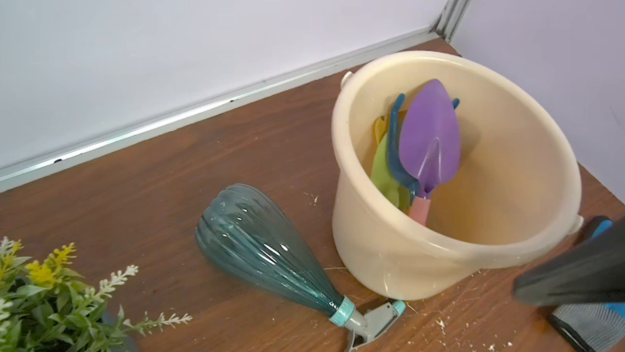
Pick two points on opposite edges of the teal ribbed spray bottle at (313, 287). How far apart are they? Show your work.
Actual span ≈ 22.2 cm
Edge pixels: (209, 205), (377, 337)
Span in the image = sqrt((377 - 209)^2 + (337 - 205)^2) = 214 px
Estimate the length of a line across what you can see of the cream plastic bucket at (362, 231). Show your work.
Actual span ≈ 21.1 cm
Edge pixels: (403, 51), (479, 270)
Span in the image = sqrt((479 - 403)^2 + (270 - 51)^2) = 232 px
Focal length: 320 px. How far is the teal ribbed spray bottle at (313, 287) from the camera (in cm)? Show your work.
Depth = focal length * actual span / span in the image = 320 * 22.2 / 214 = 33.2 cm
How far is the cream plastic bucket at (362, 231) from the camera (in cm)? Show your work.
Depth = focal length * actual span / span in the image = 320 * 21.1 / 232 = 29.1 cm
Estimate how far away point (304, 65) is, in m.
0.57
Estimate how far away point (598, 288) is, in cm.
13.9
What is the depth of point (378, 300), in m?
0.39
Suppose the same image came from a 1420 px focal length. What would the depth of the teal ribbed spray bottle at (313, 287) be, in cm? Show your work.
Depth = focal length * actual span / span in the image = 1420 * 22.2 / 214 = 147.3 cm
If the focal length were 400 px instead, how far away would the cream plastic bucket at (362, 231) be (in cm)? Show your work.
Depth = focal length * actual span / span in the image = 400 * 21.1 / 232 = 36.4 cm
